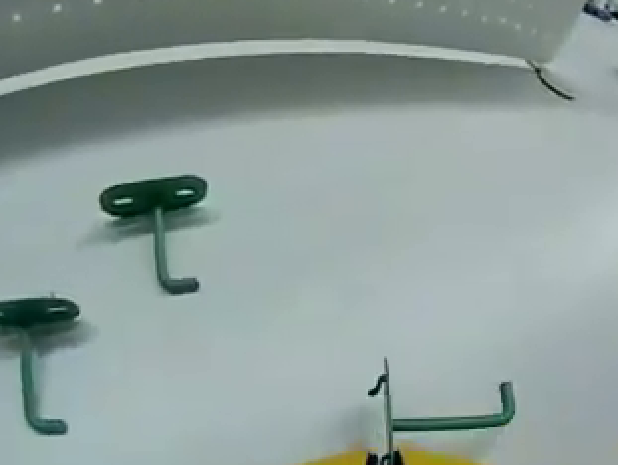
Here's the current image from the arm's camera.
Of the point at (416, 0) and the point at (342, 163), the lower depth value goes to the point at (342, 163).
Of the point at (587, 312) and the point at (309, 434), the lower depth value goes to the point at (309, 434).
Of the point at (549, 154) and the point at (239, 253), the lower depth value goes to the point at (239, 253).
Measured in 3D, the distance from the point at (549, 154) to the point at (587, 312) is 144 millimetres.
